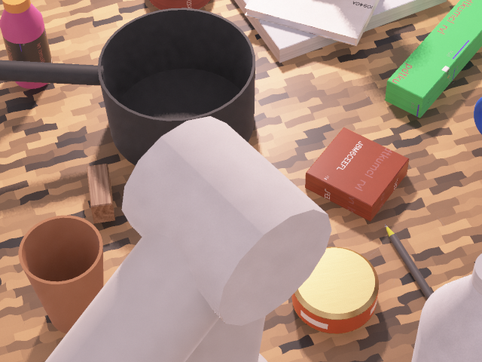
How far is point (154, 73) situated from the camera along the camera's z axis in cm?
129.7

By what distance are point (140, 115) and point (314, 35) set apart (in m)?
0.277

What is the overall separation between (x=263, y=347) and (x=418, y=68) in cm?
38.7

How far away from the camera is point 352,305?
105.6cm

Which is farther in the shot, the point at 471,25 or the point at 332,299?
the point at 471,25

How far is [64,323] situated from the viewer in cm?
106.1

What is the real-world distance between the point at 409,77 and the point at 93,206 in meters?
0.386

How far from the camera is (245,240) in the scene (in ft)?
2.096

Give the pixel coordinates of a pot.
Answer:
(162, 76)

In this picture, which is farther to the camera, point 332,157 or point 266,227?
point 332,157

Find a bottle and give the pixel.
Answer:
(25, 35)

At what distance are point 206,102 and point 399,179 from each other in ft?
0.797

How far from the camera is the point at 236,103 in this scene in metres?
1.153

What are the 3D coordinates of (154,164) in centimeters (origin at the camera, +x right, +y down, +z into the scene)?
(-5.3, -1.0, 67.9)

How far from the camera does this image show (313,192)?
3.894 feet

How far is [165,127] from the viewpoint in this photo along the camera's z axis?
1.137 metres

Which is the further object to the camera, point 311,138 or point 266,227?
point 311,138

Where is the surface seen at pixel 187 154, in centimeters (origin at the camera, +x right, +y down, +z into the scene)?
(-3.3, -1.6, 67.5)

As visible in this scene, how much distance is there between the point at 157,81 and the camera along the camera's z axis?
129.0 centimetres
